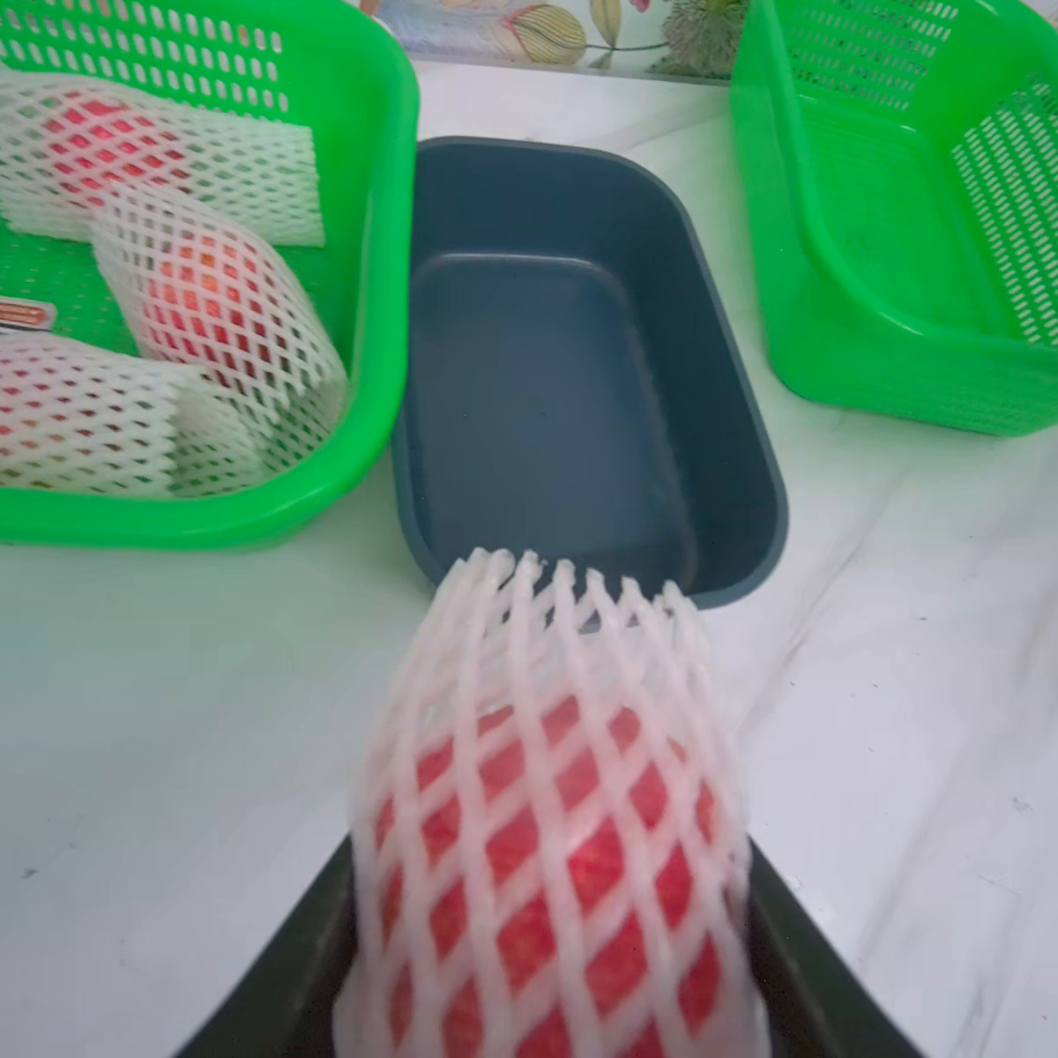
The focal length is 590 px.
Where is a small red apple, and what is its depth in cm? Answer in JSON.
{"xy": [527, 845], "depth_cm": 6.5}
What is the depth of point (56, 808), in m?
0.208
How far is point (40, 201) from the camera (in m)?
0.259
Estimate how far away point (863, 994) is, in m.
0.056
